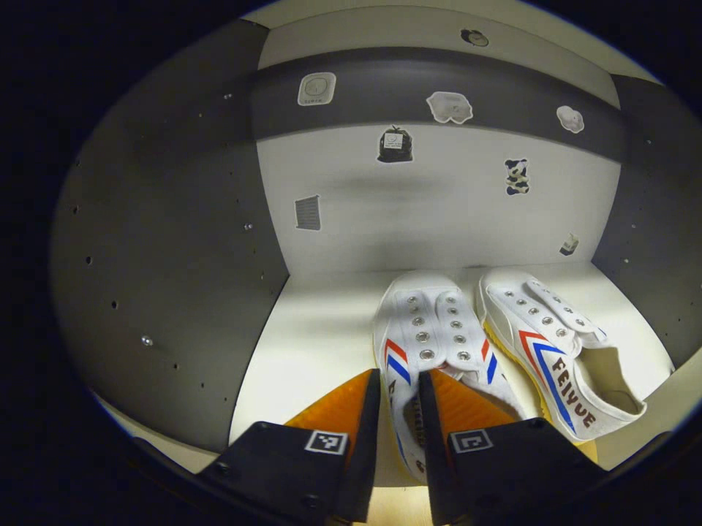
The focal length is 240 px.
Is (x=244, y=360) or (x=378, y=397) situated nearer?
(x=378, y=397)

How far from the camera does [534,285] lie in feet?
0.55

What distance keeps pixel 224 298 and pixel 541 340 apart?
256 mm

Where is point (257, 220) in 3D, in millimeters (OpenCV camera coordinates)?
(-108, -53, 247)

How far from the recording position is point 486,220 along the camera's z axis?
0.25m

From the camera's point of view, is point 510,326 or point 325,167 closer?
point 510,326

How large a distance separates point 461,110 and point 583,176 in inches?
8.17

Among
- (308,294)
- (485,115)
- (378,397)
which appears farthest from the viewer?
(308,294)

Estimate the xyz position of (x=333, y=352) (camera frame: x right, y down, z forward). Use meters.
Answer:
(-0.019, 0.094, 0.203)

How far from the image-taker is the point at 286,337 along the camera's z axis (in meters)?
0.23

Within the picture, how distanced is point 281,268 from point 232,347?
14.8 centimetres

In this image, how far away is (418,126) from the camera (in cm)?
19.7

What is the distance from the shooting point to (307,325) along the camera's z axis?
0.785 ft

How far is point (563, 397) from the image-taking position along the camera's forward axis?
0.07m

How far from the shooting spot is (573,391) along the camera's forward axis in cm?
7.1

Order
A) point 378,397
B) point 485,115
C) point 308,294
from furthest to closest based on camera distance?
point 308,294 → point 485,115 → point 378,397

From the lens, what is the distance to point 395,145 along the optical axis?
0.21 meters

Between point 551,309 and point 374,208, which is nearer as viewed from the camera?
point 551,309

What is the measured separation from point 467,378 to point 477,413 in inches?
1.83

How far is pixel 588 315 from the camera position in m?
0.16

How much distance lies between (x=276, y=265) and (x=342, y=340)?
142mm

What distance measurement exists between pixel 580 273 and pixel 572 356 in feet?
0.79

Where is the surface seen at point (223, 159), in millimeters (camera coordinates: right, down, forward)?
(-123, -105, 173)
